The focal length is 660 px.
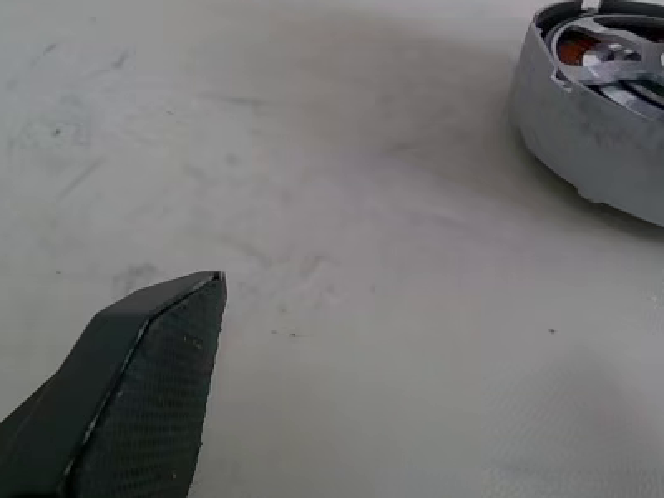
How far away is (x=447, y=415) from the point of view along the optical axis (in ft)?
0.39

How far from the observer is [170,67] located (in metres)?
0.20

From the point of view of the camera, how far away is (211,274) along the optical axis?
99 millimetres

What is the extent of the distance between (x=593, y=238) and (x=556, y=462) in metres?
0.07

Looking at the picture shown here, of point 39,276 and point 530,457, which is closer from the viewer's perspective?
point 530,457

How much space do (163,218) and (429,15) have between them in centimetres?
14.8

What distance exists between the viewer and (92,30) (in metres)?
0.21

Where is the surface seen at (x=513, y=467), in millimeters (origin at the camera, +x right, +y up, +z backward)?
(31, -38, -111)

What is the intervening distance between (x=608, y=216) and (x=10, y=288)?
144 millimetres

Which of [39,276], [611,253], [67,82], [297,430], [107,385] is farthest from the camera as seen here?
[67,82]

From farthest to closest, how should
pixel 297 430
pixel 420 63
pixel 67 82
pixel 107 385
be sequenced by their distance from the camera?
1. pixel 420 63
2. pixel 67 82
3. pixel 297 430
4. pixel 107 385

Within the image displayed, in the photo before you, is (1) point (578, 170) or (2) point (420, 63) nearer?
(1) point (578, 170)

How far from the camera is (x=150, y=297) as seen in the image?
0.09m

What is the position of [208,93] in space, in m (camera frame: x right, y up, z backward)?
(-0.036, 0.045, -0.193)

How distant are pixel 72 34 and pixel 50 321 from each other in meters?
0.12

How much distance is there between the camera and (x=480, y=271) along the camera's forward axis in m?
0.15

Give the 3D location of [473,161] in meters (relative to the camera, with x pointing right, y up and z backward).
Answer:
(0.040, 0.025, -0.183)

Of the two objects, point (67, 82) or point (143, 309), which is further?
point (67, 82)

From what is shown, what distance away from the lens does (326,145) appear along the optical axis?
0.590 feet

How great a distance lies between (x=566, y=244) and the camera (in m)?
0.16

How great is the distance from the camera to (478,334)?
0.440 ft

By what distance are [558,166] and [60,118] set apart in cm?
13.3

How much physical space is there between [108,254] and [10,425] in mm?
80
